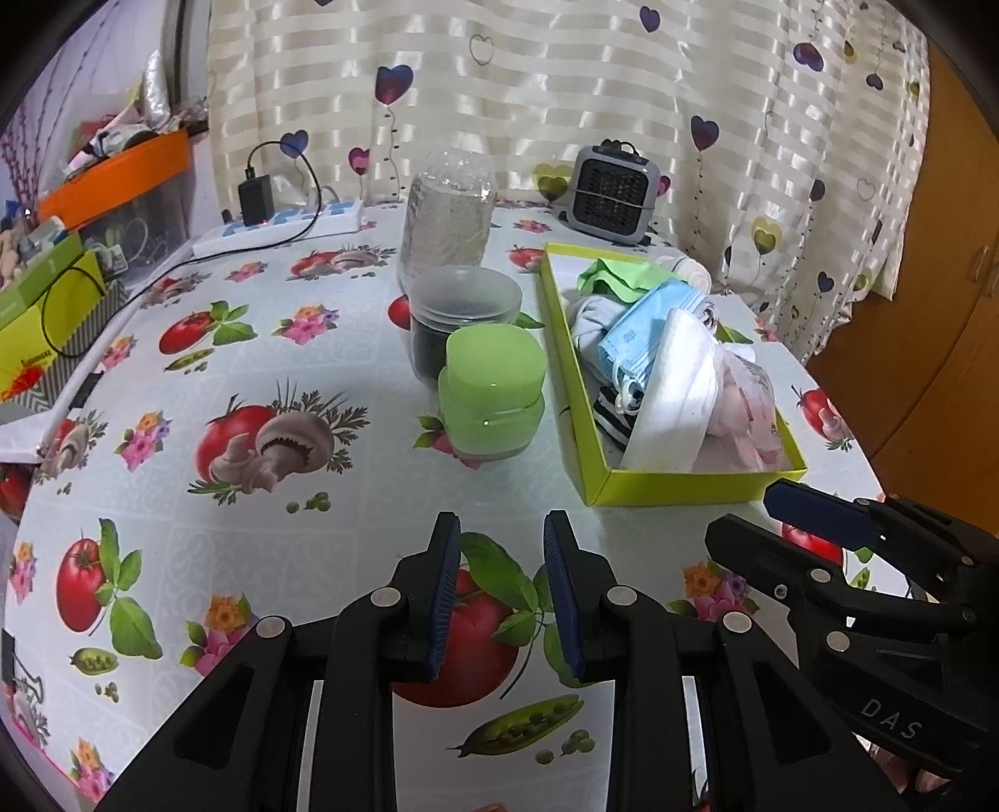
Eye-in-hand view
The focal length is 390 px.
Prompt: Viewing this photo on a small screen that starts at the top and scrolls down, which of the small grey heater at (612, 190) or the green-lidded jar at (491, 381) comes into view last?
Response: the green-lidded jar

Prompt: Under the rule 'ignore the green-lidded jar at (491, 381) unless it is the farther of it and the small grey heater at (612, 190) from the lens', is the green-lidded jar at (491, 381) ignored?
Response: yes

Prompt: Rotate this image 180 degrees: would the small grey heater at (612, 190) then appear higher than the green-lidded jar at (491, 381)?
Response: no

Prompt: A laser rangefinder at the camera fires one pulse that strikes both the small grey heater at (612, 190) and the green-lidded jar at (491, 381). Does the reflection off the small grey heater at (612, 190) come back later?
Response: yes

